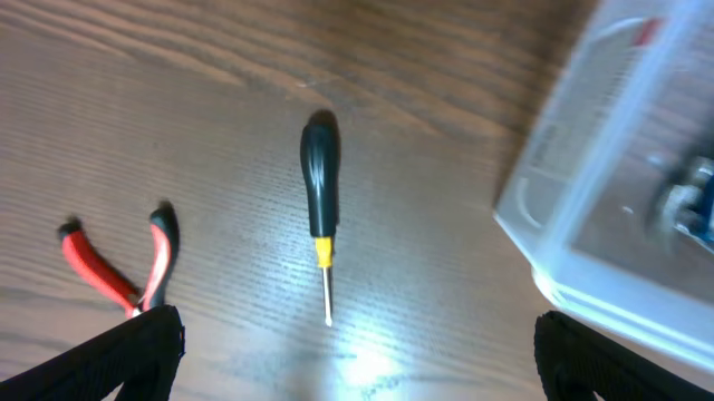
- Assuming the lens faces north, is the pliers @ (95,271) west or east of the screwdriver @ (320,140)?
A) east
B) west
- B)
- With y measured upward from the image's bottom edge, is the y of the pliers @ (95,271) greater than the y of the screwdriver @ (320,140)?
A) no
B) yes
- A)
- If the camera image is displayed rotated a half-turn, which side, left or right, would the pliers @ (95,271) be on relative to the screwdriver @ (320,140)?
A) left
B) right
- B)
